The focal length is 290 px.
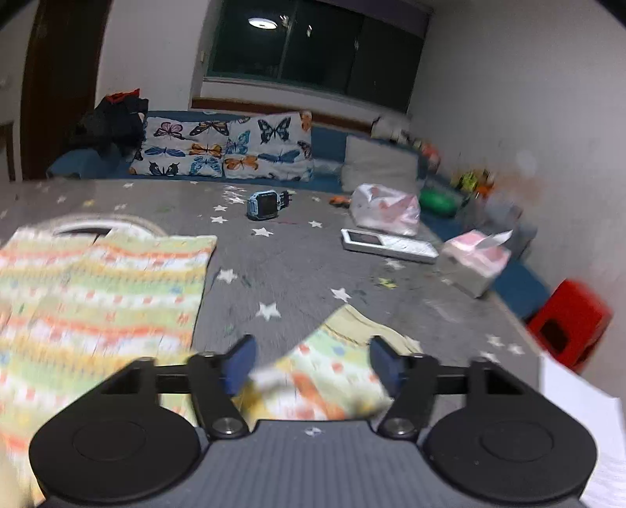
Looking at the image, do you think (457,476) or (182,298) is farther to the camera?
(182,298)

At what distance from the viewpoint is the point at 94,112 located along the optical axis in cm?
109.2

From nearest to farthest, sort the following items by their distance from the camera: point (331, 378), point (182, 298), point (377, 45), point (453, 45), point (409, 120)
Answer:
point (331, 378) → point (182, 298) → point (453, 45) → point (377, 45) → point (409, 120)

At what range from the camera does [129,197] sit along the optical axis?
1.416 ft

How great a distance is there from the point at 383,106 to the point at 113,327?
3.108 m

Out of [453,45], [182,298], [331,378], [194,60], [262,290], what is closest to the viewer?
[331,378]

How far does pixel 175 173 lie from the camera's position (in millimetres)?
1491

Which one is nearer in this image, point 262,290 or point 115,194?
point 262,290

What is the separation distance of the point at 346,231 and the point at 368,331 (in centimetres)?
20.2

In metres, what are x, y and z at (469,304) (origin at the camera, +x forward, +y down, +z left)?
(0.358, 0.046, -0.213)

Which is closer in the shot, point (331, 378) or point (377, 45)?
point (331, 378)

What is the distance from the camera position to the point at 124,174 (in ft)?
4.516

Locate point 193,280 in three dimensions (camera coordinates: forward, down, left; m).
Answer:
(0.277, 0.009, 0.123)

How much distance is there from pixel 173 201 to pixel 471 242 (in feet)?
1.598

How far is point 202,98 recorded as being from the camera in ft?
6.044

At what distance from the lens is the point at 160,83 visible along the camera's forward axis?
152.8 centimetres

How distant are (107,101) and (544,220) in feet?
9.186

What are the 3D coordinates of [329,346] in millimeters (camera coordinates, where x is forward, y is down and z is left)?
(240, 64, -13)

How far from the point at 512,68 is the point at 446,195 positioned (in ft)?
3.820

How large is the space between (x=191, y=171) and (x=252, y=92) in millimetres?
1144

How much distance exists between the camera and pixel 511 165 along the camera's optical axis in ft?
4.958

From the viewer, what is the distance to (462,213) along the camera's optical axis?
1675mm

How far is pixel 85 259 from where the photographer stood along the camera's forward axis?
0.265 metres
